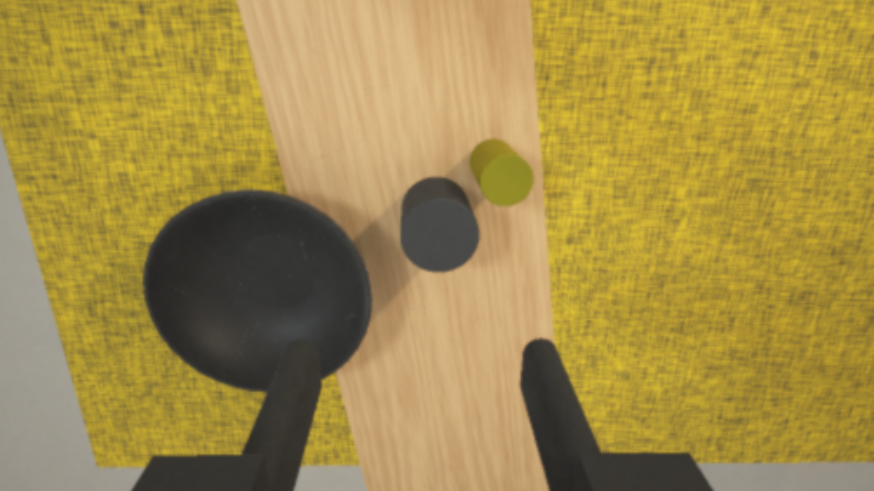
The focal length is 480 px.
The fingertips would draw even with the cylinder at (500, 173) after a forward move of 22.9 centimeters.
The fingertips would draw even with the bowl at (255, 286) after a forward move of 28.2 centimeters.
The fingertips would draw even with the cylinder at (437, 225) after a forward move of 22.7 centimeters.
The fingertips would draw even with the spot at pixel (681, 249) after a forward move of 29.5 centimeters.
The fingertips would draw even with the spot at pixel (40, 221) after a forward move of 28.5 centimeters.
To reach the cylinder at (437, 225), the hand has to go right.
